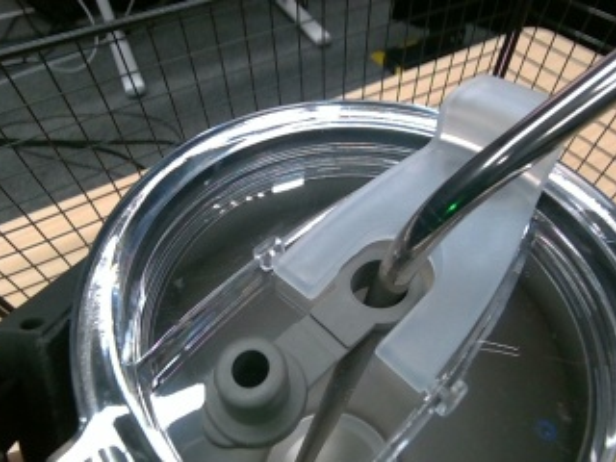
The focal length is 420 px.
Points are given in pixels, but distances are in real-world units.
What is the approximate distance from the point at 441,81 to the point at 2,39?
83.04 inches

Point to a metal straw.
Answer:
[534, 124]

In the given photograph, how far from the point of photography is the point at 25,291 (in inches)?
10.83

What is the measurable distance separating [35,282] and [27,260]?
0.015 meters

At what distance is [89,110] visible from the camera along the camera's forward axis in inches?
58.25

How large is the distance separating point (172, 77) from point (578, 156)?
1566 mm

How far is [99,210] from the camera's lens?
31.8cm

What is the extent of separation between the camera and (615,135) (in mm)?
349

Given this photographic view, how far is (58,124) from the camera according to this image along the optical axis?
4.732ft

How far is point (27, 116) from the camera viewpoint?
58.05 inches

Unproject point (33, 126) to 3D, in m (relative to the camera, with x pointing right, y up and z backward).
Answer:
(-0.930, 0.357, -1.431)

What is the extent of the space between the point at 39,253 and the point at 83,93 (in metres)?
1.497

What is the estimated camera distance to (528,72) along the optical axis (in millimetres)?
432

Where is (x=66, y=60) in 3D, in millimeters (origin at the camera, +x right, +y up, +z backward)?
(-967, 684, -1687)

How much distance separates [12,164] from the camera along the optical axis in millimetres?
1300
